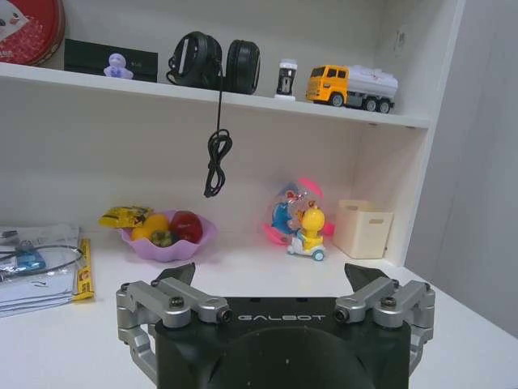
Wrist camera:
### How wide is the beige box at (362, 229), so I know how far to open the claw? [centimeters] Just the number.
12.5

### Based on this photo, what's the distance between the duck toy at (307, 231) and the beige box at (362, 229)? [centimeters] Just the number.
13.2

